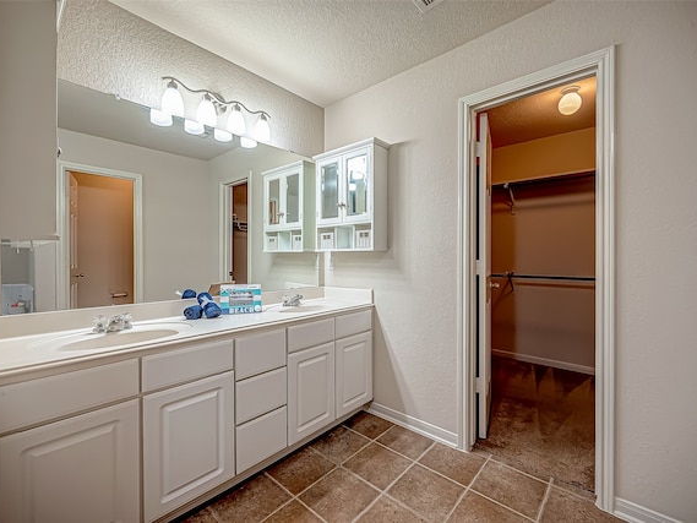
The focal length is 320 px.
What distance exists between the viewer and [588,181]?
9.86 ft

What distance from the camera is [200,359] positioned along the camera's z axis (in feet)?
4.62

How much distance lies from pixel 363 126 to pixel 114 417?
89.0 inches

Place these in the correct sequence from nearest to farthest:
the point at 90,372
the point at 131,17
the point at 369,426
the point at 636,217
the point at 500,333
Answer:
the point at 90,372 → the point at 636,217 → the point at 131,17 → the point at 369,426 → the point at 500,333

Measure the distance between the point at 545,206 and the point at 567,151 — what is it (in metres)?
0.55

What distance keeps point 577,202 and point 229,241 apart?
324 centimetres

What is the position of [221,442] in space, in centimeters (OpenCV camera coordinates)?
(-59, 84, 148)

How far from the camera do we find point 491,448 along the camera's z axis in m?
1.89

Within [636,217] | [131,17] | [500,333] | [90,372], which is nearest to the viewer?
[90,372]

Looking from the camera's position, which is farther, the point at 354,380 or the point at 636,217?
the point at 354,380

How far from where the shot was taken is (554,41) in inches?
61.5

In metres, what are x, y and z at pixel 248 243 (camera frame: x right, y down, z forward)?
(-0.72, -0.13, 2.28)

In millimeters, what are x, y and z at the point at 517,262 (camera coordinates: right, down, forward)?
(1876, 14, 3453)

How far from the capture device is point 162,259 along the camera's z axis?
187 cm

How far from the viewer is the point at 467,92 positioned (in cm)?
188

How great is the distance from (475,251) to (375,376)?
118 centimetres

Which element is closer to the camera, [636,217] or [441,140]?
[636,217]

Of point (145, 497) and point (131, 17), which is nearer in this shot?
point (145, 497)

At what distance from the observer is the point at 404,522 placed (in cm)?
138

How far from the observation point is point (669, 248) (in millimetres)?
1278

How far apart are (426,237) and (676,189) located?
1157 millimetres

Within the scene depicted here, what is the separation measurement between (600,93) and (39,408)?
2.52 meters

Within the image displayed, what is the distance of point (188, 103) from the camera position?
1.92 meters
